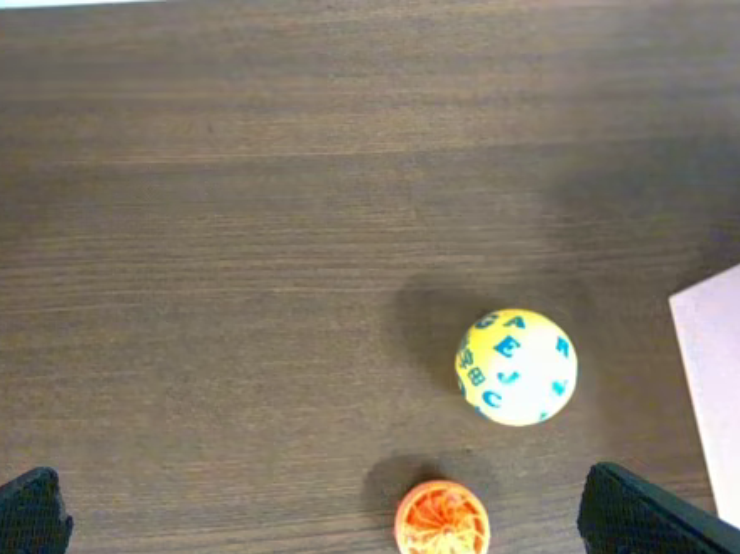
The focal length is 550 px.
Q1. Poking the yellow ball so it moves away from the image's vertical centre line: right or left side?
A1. Left

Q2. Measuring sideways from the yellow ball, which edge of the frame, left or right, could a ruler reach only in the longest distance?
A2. Left

